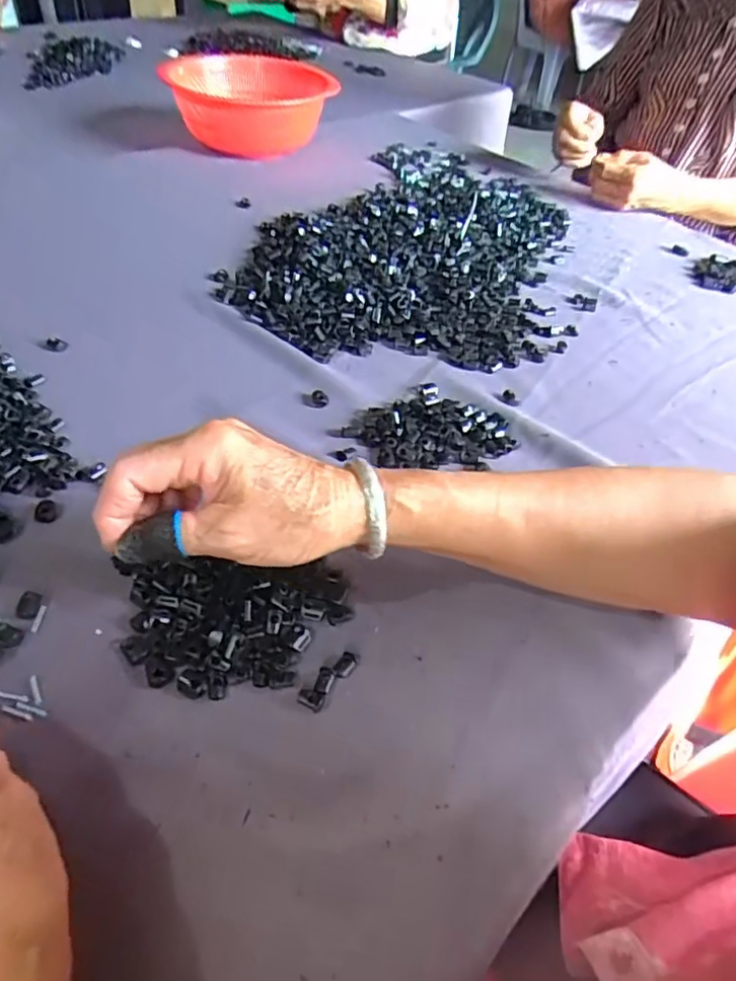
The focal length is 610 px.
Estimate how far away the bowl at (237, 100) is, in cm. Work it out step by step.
Edges: (161, 80), (338, 80)
True size ≈ 25.3 cm
Size in pixels = 338 − 161 = 177 px
Distance from the camera = focal length × true size ÷ size in pixels = 610 × 25.3 ÷ 177 = 87.2 cm
